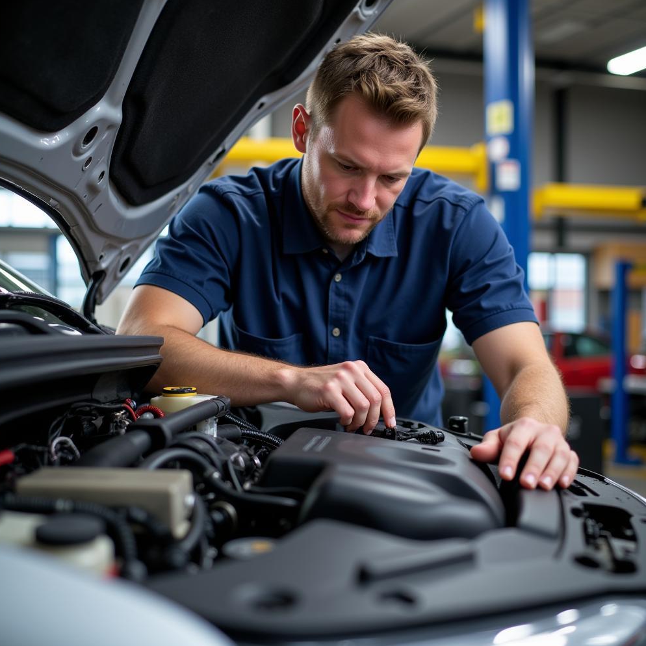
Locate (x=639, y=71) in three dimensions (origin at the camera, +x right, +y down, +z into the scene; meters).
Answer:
(3.85, -3.07, 7.85)

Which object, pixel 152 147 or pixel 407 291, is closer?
pixel 152 147

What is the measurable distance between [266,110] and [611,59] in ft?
25.0

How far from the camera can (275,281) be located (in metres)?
1.56

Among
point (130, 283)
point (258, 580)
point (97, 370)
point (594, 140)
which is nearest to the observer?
point (258, 580)

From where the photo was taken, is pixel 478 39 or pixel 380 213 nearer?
pixel 380 213

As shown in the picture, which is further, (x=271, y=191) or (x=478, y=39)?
(x=478, y=39)

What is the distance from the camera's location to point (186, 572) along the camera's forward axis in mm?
512

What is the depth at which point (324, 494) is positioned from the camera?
2.03 feet

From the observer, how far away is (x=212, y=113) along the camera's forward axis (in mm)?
1333

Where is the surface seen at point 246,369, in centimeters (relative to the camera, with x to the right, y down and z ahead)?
(-15, 9, 123)

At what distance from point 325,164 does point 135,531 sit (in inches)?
38.6

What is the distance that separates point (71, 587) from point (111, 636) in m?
0.04

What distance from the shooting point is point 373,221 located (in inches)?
55.4

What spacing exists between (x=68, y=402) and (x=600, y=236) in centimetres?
947

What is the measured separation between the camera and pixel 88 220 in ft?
4.46

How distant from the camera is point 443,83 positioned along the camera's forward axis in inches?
318

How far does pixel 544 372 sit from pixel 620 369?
443 centimetres

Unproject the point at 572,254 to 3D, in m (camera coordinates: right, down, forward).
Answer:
(3.61, -0.99, 9.36)

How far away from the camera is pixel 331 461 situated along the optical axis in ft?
2.31

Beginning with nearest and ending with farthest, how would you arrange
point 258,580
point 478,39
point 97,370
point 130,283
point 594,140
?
point 258,580, point 97,370, point 130,283, point 478,39, point 594,140

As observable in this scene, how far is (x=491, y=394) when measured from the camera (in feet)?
10.0

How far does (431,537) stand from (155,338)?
1.85 ft
